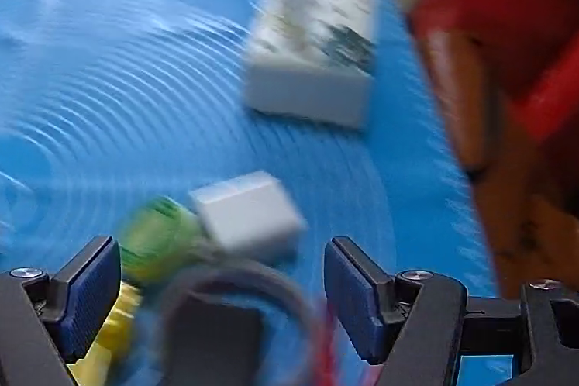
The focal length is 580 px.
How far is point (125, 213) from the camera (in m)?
0.352
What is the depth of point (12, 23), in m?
0.506
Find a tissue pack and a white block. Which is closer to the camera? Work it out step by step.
Tissue pack: pixel (309, 63), depth ≈ 38.6 cm
White block: pixel (249, 217), depth ≈ 31.7 cm
Compare the depths: 31.7 < 38.6
Closer to the camera: white block
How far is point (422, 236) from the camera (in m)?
0.343
